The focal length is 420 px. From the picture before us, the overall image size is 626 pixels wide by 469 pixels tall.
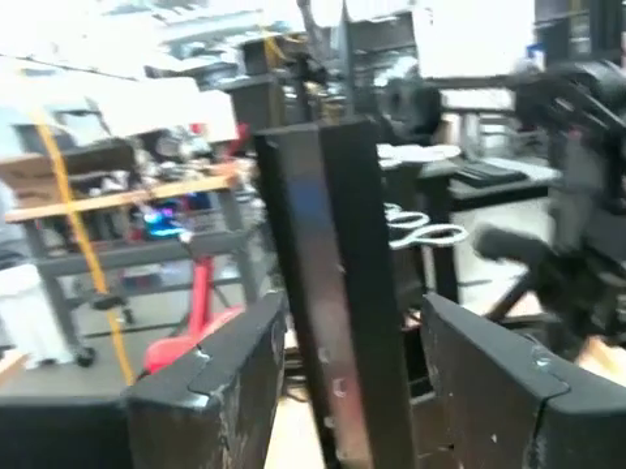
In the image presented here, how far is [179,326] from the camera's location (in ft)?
10.03

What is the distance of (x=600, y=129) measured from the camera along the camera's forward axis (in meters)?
0.36

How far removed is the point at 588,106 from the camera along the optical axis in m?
0.37

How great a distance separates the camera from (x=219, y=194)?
2.29m

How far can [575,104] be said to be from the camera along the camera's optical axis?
1.235ft

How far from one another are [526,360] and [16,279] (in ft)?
10.65

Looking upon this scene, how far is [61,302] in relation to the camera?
101.61 inches

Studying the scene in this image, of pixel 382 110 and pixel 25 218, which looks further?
pixel 25 218

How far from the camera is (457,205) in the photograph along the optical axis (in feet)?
4.38

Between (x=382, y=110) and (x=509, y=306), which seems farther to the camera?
(x=509, y=306)

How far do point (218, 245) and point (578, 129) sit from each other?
2084 mm

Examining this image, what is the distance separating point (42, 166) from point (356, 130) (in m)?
2.59

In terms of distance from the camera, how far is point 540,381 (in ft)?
0.20

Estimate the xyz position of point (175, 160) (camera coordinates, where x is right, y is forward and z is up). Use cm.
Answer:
(-78.1, 241.6, 41.8)

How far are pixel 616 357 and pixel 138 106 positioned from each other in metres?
2.06

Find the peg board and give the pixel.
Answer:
(338, 282)

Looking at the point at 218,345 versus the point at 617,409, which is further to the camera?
the point at 218,345

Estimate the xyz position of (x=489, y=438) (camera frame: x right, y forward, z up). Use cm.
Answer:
(3.1, 7.2, -3.6)
